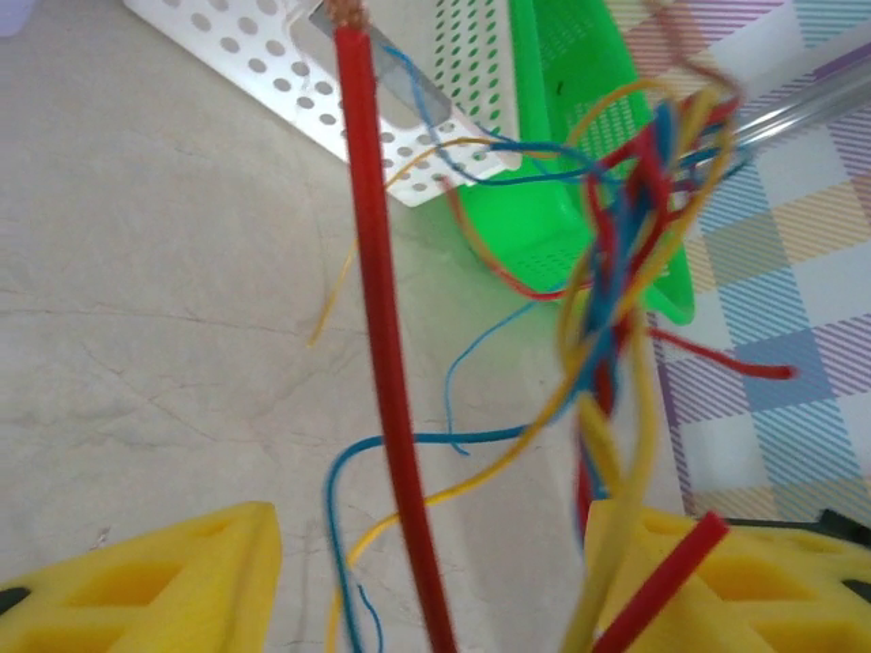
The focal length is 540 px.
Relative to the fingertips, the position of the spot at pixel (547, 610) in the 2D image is lower.
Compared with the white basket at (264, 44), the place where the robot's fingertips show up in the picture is lower.
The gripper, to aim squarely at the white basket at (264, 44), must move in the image up.
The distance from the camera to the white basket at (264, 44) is 24.6 cm.
